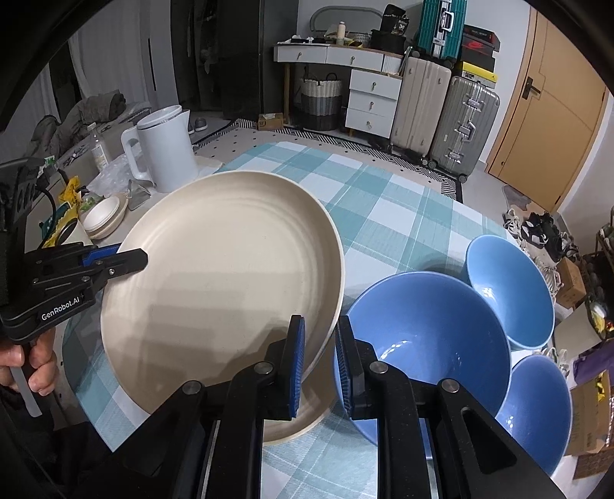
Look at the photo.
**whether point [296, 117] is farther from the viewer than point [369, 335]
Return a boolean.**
true

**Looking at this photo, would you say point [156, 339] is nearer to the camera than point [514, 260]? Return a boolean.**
true

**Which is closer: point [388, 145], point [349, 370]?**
point [349, 370]

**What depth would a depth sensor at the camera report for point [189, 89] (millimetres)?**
2022 mm

